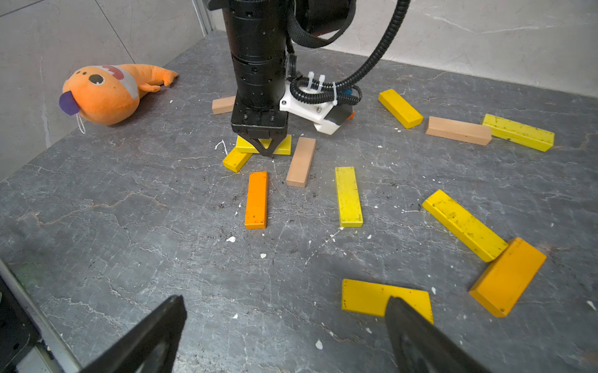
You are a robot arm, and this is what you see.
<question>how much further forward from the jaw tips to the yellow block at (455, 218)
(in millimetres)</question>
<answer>163 mm</answer>
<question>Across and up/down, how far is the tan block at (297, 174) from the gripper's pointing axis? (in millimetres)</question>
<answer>right 13 mm; down 42 mm</answer>
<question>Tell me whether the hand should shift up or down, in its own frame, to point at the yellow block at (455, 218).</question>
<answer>down</answer>
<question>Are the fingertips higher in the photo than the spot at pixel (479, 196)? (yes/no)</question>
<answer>no</answer>
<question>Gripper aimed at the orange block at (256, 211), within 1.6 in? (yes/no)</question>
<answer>no</answer>
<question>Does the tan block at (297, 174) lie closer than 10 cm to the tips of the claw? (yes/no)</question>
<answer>no</answer>
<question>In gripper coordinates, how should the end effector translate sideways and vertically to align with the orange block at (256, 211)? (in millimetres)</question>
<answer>left 47 mm; down 76 mm</answer>
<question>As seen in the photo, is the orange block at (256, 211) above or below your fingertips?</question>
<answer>above</answer>
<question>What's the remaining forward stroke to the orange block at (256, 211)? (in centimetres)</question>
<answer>19.0 cm</answer>
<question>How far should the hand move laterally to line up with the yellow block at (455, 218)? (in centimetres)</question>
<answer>right 21.4 cm</answer>
